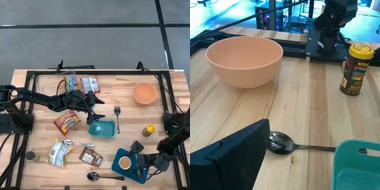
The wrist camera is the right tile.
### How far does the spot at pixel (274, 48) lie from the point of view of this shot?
Around 40.3 centimetres.

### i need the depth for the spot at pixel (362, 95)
Around 37.5 centimetres.

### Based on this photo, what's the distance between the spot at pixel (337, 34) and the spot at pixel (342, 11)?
Around 7.7 centimetres.

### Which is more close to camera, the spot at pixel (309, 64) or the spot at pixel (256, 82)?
The spot at pixel (256, 82).

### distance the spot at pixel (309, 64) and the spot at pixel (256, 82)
Around 18.7 centimetres.

